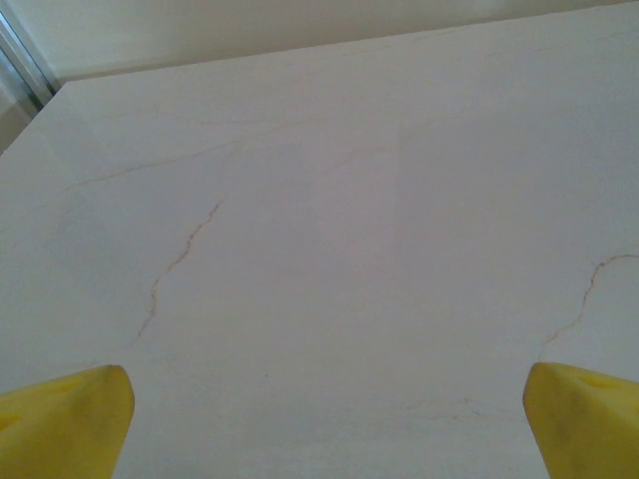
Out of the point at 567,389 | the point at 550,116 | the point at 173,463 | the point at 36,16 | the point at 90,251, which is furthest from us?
the point at 36,16

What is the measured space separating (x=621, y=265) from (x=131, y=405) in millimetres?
206

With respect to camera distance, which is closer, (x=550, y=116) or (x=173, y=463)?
(x=173, y=463)

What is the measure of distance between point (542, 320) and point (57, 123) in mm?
410

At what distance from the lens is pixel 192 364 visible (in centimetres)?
17.6

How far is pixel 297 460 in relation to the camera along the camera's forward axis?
0.474 ft

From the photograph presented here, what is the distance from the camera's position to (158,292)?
206 mm

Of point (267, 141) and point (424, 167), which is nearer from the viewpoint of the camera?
point (424, 167)

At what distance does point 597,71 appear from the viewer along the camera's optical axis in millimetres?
291

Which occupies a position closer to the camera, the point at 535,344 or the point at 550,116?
the point at 535,344

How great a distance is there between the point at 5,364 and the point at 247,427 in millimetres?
129

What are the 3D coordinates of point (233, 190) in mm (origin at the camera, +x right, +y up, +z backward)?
(-56, 32, -255)

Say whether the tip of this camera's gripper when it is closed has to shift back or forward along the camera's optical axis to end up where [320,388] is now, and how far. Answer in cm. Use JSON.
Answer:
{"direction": "forward", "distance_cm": 6.8}

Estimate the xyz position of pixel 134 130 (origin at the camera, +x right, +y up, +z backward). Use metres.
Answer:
(-0.155, 0.091, -0.326)

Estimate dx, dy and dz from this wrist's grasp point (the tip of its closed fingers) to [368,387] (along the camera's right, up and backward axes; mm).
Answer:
(18, -25, -65)

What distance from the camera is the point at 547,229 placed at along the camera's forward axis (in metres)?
0.200

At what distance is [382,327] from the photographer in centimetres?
17.5

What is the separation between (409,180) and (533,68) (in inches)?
6.53

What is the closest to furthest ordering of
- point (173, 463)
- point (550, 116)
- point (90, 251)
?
point (173, 463) < point (90, 251) < point (550, 116)

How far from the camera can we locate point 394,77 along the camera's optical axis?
0.326m

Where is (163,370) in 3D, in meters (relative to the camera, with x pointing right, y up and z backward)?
(-0.071, -0.060, -0.176)

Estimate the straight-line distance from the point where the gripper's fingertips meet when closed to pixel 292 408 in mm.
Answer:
73

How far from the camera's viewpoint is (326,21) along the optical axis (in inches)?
15.32

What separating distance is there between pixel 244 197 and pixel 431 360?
14.9 centimetres

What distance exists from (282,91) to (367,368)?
0.255 metres

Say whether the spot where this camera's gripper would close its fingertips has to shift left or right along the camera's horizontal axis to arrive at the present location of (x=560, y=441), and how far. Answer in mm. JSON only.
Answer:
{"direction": "right", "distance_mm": 49}

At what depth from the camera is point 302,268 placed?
0.670ft
